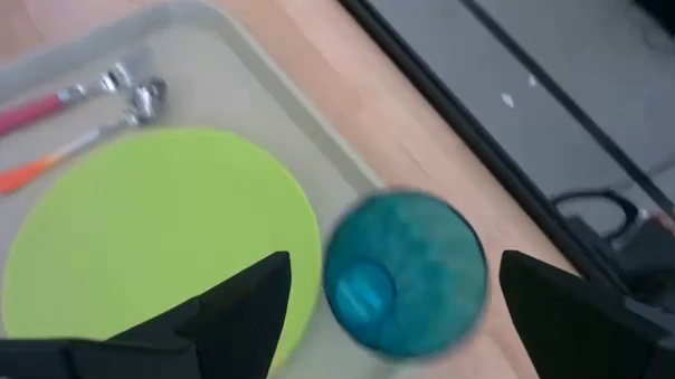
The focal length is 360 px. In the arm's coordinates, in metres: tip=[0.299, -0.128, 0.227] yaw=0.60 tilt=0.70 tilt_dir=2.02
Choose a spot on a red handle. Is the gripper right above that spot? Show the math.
Red handle: pixel (26, 113)
Where the gripper would land: (359, 289)
Gap right in the image ≈ -0.297 m
Gap up in the image ≈ 0.168 m
Image right, in the arm's axes = (cos(yaw), sin(yaw)) = (cos(0.60), sin(0.60)) = (0.825, 0.565)
Image up, in the arm's axes = (-sin(yaw), cos(yaw)) = (-0.565, 0.825)
Move = gap right * image right + gap up * image up = -0.297 * (0.825, 0.565) + 0.168 * (-0.565, 0.825) = (-0.340, -0.029) m
Target = tip + move = (0.299, -0.128) + (-0.340, -0.029) = (-0.041, -0.157) m
Length of the move = sqrt((-0.340)^2 + (-0.029)^2) = 0.341 m
Lined up (within 0.02 m)? 0.341 >= 0.02, so no
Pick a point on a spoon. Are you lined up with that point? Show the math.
Spoon: pixel (148, 96)
Where the gripper would land: (359, 289)
Gap right in the image ≈ -0.197 m
Gap up in the image ≈ 0.199 m
Image right, in the arm's axes = (cos(yaw), sin(yaw)) = (cos(0.60), sin(0.60)) = (0.825, 0.565)
Image up, in the arm's axes = (-sin(yaw), cos(yaw)) = (-0.565, 0.825)
Move = gap right * image right + gap up * image up = -0.197 * (0.825, 0.565) + 0.199 * (-0.565, 0.825) = (-0.275, 0.053) m
Target = tip + move = (0.299, -0.128) + (-0.275, 0.053) = (0.024, -0.075) m
Length of the move = sqrt((-0.275)^2 + 0.053^2) = 0.280 m
Lined up (within 0.02 m)? 0.280 >= 0.02, so no
